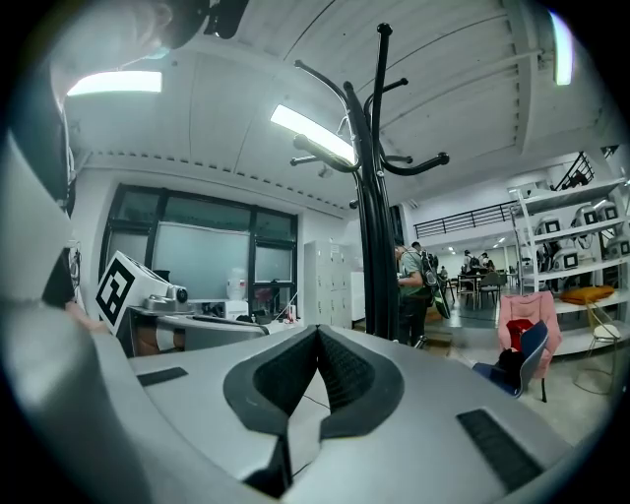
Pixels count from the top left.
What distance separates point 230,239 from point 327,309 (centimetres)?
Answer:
215.6 centimetres
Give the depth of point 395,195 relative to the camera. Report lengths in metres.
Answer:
2.641 metres
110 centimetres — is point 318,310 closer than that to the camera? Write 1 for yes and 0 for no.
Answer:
0
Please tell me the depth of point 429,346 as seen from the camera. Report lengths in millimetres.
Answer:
1673 millimetres
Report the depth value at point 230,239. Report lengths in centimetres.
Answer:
247.0 centimetres
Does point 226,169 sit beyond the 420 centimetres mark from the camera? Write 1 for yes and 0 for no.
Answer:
0
